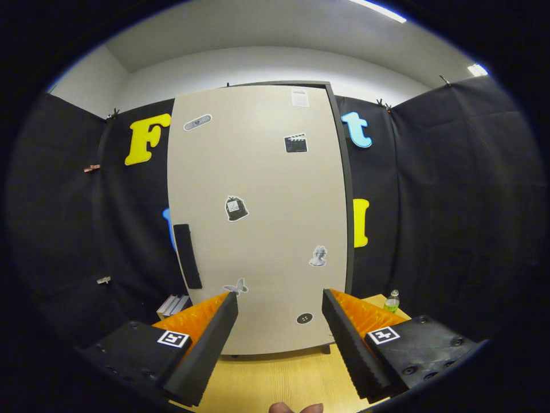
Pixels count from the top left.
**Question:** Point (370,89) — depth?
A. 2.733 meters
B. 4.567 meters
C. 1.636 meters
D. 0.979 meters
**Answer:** D. 0.979 meters

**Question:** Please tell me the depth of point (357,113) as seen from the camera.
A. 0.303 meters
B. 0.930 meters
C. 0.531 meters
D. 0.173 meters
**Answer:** B. 0.930 meters

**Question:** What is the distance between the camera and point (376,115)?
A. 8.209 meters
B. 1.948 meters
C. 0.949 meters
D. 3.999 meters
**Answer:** C. 0.949 meters

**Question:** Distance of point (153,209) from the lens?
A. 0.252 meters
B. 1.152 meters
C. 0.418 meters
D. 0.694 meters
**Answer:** D. 0.694 meters

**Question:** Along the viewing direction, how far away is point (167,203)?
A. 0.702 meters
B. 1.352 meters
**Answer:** A. 0.702 meters

